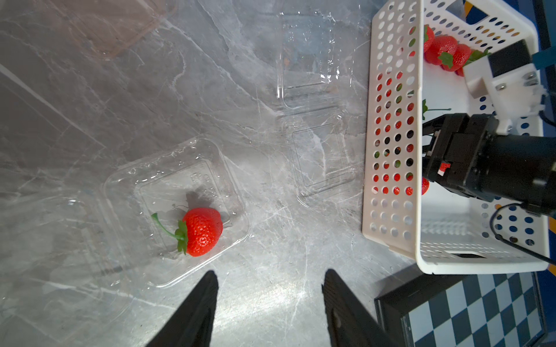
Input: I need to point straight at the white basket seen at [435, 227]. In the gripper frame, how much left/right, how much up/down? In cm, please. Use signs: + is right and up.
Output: [+26.5, -13.2]
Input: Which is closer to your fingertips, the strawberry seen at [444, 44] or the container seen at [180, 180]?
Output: container
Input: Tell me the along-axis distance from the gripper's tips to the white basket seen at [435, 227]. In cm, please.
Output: 18.1
